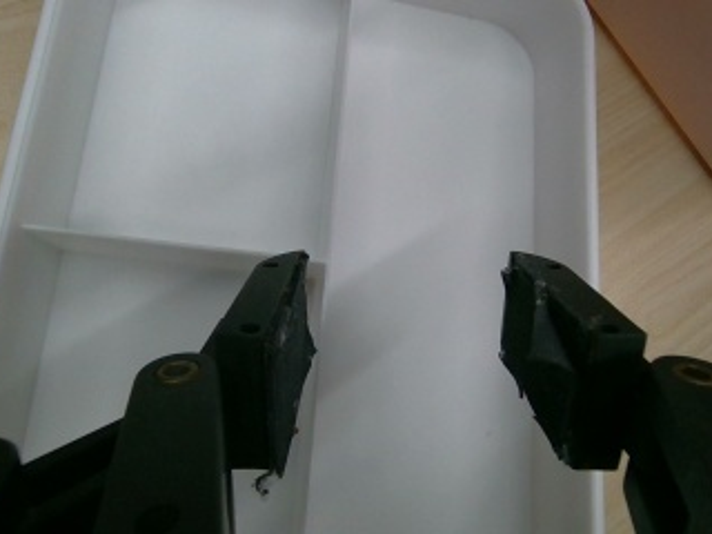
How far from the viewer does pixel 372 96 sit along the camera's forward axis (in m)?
0.168

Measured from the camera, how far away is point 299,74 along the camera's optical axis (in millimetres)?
165

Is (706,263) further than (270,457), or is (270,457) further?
(706,263)

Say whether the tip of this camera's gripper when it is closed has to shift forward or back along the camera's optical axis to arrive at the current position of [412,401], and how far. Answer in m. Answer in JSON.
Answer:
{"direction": "forward", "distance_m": 0.042}

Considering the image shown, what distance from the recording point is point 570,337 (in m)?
0.079

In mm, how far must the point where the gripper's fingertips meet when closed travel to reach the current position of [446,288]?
54

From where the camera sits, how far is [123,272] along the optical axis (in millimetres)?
148

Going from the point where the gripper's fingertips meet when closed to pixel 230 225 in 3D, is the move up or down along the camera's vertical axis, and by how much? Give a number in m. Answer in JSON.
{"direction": "up", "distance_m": 0.021}

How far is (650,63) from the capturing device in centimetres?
18.0

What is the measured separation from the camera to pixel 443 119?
172 mm

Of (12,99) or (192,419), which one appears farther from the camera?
(12,99)

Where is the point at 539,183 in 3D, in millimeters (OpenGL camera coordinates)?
(66, 30, -172)

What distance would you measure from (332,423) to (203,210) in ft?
0.260

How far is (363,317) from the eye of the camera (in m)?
0.158

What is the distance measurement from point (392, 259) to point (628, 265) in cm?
8.9

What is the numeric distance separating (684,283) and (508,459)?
0.095m

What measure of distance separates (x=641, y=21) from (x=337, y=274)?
0.480 ft

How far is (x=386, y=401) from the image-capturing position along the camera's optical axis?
0.154 meters

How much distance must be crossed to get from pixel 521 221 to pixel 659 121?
0.252 feet

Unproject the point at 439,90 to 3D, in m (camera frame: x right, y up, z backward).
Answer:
(0.030, 0.064, -0.173)

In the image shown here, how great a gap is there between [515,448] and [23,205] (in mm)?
162

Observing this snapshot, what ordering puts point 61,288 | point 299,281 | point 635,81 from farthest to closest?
point 635,81 > point 61,288 > point 299,281

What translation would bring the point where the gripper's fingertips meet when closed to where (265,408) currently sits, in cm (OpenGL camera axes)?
(-2.7, -1.5, 3.5)

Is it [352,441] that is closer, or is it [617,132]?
[352,441]

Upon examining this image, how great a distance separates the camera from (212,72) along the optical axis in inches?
6.31

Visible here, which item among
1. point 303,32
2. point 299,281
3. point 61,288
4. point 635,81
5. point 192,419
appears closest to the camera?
point 192,419

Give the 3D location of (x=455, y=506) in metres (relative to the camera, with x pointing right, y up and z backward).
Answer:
(0.031, -0.075, -0.151)
